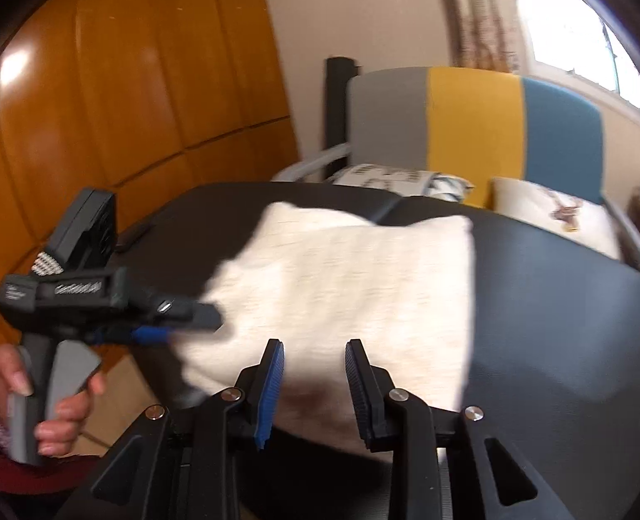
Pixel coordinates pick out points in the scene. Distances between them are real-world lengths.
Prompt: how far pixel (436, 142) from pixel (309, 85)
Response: 87.6 cm

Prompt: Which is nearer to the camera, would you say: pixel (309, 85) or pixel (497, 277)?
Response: pixel (497, 277)

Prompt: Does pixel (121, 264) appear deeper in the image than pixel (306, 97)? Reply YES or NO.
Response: NO

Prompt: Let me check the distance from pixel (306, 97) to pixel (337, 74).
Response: 36.4 cm

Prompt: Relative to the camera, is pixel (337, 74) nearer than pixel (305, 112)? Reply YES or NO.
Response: YES

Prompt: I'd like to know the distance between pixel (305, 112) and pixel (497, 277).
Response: 149.9 cm

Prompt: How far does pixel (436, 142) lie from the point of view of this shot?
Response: 83.8 cm

